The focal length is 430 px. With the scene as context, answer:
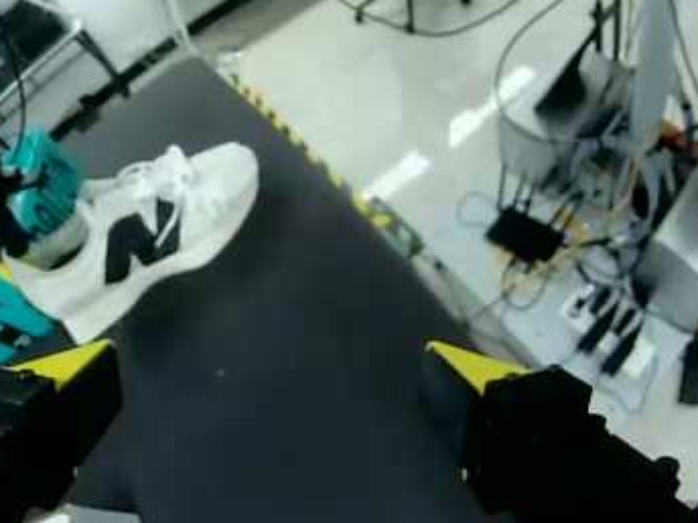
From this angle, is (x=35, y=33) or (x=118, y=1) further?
(x=118, y=1)

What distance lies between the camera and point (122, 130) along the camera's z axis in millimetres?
849

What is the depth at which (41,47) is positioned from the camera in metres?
1.977

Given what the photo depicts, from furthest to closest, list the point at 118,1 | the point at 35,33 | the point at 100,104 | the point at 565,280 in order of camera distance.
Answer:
the point at 100,104 → the point at 118,1 → the point at 35,33 → the point at 565,280

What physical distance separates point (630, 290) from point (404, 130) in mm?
1053

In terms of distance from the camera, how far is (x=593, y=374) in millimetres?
878

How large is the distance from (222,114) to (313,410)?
569mm

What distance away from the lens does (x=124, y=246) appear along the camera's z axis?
1.197ft

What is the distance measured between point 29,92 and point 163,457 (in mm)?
3290

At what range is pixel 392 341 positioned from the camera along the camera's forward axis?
1.375ft

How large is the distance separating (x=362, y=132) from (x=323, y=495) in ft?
5.058

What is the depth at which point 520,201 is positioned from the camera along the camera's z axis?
117.0 centimetres

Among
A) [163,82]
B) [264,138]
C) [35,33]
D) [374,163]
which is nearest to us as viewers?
[264,138]

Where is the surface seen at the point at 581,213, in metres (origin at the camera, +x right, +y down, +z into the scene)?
(0.658, -0.103, 1.077)

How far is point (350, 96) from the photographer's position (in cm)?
185.4

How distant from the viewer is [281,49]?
2307 mm

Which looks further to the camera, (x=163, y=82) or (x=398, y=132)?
(x=398, y=132)

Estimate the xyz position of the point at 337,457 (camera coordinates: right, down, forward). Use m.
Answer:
(-0.004, 0.184, 0.374)

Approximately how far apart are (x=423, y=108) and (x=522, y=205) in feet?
2.326

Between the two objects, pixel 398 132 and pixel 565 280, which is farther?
pixel 398 132

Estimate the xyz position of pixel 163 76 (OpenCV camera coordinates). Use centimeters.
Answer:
(-46.3, -46.4, 93.4)

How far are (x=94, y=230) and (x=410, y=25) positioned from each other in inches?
80.54

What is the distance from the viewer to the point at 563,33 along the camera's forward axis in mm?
1609
